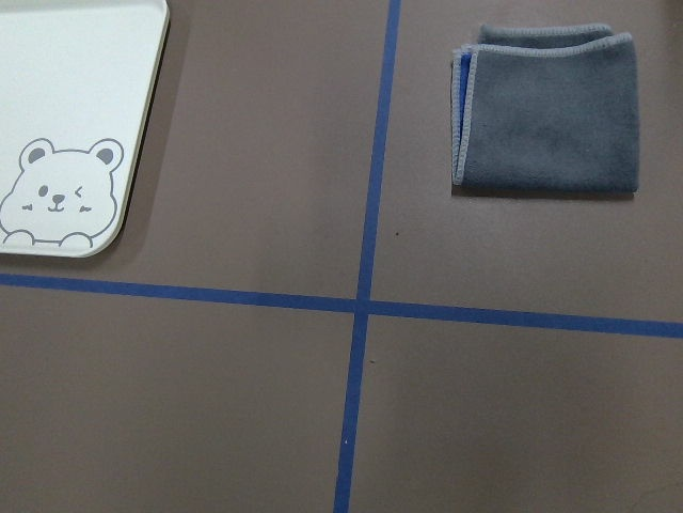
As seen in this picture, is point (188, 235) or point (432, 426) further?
point (188, 235)

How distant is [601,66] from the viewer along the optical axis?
36.3 centimetres

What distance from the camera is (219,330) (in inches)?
14.65

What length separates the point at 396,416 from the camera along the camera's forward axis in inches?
13.15

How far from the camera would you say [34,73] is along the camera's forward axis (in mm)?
473

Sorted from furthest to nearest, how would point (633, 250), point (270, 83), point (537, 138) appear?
point (270, 83) > point (537, 138) > point (633, 250)

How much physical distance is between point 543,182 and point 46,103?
0.443 meters

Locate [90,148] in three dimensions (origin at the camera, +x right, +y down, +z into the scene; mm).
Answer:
(-224, -95, 437)

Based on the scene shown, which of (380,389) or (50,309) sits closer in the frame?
(380,389)

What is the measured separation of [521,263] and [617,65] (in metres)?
0.163

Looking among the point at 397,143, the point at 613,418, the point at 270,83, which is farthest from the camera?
the point at 270,83

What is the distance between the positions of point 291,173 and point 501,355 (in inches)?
8.23

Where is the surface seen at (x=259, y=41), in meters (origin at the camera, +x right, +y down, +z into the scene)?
(-0.074, -0.190, 0.439)

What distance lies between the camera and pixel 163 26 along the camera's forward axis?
1.473ft

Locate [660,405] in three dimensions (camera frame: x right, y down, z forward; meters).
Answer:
(0.199, 0.095, 0.309)

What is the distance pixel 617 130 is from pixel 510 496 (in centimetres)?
25.9

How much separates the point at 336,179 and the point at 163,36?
0.723ft

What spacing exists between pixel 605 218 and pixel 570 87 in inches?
4.03

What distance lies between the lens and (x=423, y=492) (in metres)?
0.319

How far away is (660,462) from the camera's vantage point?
30.0cm

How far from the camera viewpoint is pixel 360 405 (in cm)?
34.0

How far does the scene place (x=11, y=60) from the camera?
0.483 m

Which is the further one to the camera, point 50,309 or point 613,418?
point 50,309
